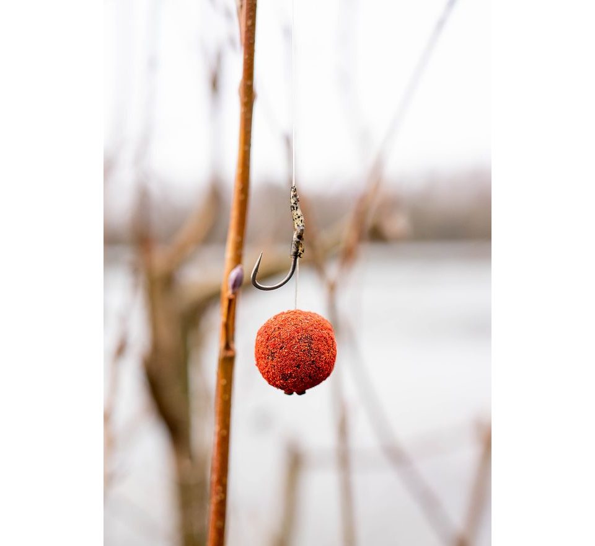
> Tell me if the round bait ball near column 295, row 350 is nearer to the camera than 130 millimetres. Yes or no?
No.
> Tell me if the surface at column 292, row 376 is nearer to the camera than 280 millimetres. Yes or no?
Yes.
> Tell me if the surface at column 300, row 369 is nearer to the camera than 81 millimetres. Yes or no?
No.
